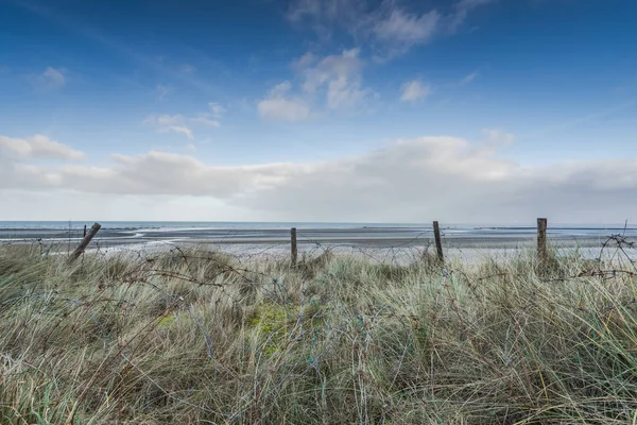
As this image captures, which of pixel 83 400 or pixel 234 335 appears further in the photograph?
pixel 234 335

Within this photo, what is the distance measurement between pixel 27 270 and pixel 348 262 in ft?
21.3

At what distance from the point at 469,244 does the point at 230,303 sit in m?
19.9

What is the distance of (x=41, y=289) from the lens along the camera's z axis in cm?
441

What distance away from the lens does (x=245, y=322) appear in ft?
14.3

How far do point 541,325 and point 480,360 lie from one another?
2.99 feet

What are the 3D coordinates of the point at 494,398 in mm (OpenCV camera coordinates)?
(1072, 1137, 2002)

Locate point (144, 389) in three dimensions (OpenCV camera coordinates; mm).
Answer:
(-1262, 1285, 2385)

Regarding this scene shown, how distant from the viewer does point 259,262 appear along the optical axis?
938cm

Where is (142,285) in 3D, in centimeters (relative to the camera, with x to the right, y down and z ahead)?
(-273, 113, 510)

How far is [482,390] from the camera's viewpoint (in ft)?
7.10

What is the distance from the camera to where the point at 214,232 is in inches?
1812

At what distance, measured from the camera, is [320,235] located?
38.0 meters

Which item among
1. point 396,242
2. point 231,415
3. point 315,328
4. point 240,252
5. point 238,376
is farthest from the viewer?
point 396,242

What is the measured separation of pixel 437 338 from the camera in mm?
2768

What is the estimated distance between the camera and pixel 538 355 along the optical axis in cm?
231

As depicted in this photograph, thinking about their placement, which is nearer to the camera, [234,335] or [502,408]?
[502,408]

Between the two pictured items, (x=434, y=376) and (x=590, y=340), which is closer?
(x=590, y=340)

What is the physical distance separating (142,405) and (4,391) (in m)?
0.70

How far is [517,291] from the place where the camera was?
11.4ft

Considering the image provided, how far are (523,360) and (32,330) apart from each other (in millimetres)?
3959

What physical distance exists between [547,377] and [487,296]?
5.02ft

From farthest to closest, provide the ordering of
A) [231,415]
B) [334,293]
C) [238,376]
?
[334,293] > [238,376] > [231,415]
